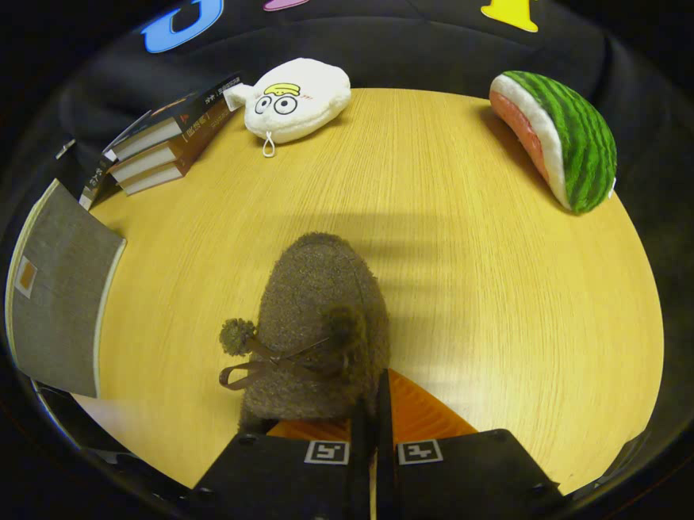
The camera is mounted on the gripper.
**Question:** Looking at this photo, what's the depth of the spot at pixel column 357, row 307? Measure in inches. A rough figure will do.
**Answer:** around 5 in

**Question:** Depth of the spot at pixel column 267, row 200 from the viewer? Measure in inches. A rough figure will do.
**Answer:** around 11 in

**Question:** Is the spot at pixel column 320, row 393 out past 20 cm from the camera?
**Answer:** no

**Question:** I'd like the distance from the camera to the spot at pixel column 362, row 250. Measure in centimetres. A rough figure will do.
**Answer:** around 22 cm

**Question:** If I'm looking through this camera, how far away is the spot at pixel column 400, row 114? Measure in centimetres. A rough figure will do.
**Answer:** around 36 cm

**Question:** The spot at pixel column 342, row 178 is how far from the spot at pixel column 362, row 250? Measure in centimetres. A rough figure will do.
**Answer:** around 11 cm

